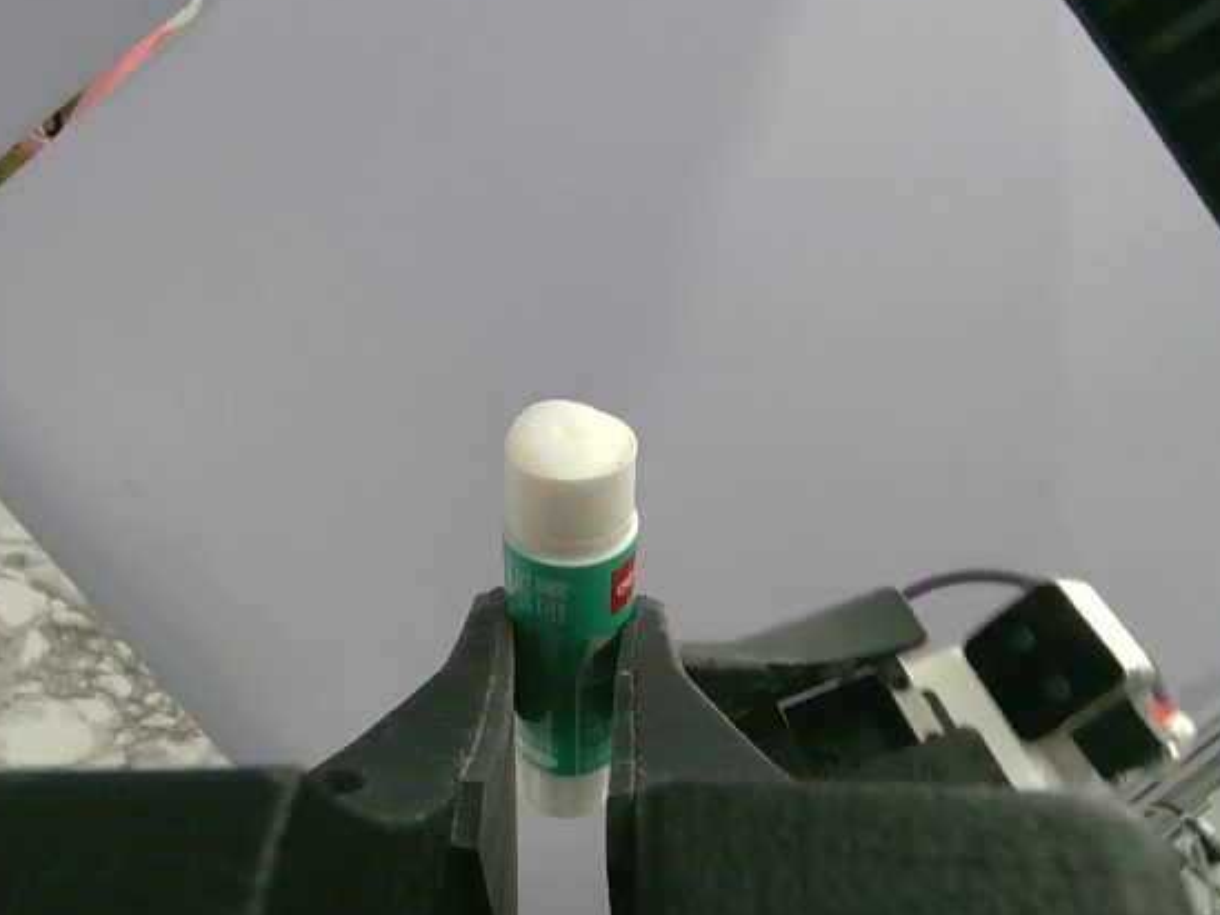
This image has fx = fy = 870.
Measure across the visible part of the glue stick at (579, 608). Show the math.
Physical size ≈ 1.8 cm
Edge pixels: (510, 608), (630, 608)
Apparent size = 630 − 510 = 120 px
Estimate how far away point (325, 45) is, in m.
0.71
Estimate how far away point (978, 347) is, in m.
0.74
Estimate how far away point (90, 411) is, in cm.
74.9
